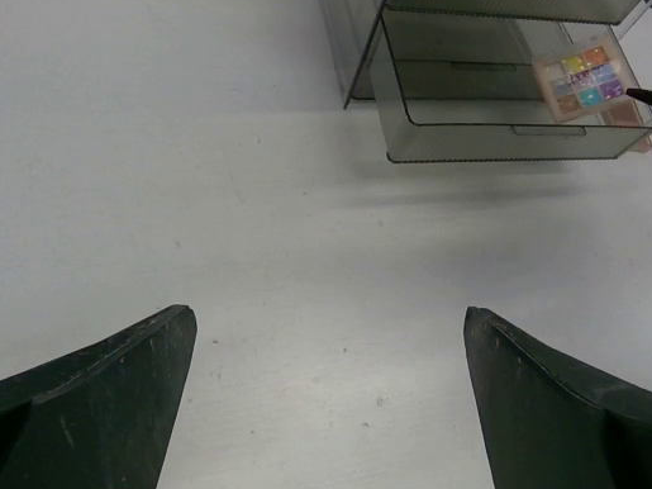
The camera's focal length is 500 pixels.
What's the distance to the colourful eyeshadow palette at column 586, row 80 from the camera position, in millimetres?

about 450 mm

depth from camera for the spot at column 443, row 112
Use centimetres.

about 50.7 cm

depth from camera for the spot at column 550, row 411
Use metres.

about 0.085 m

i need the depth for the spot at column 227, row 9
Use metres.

about 0.506 m

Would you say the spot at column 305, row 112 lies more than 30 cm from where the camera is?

yes

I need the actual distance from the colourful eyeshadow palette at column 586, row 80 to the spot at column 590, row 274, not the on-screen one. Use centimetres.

about 17.9 cm

